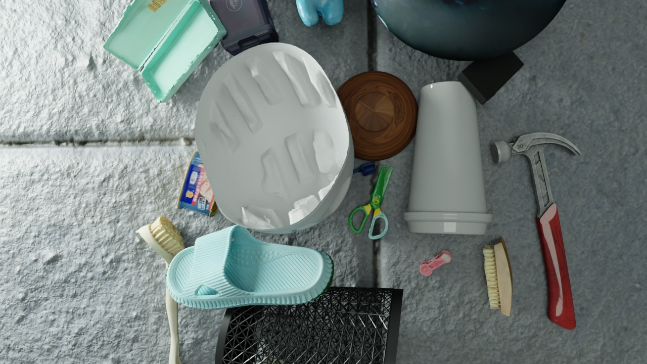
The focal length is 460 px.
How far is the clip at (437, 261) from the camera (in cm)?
75.1
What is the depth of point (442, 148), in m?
0.640
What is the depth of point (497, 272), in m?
0.718
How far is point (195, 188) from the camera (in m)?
0.743
